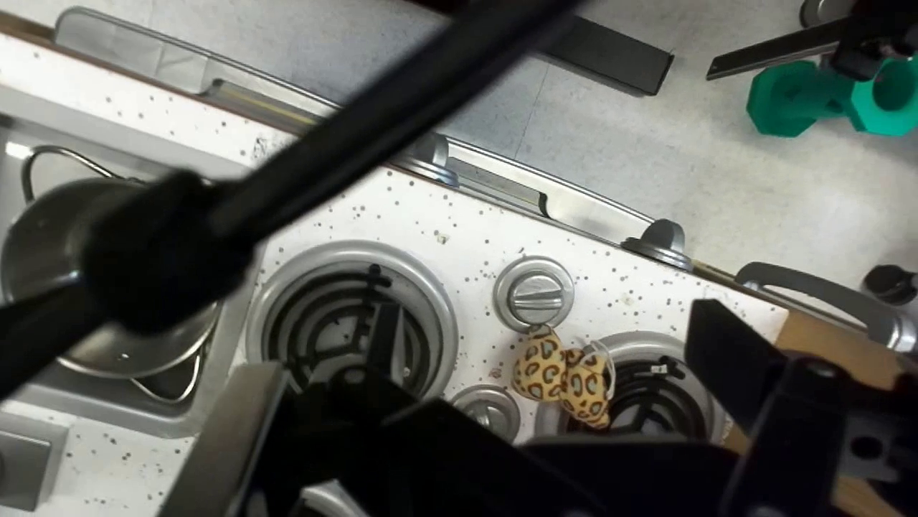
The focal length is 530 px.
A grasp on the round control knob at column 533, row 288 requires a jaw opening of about 5.4 cm.
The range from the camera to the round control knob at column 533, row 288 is 34.8 cm.
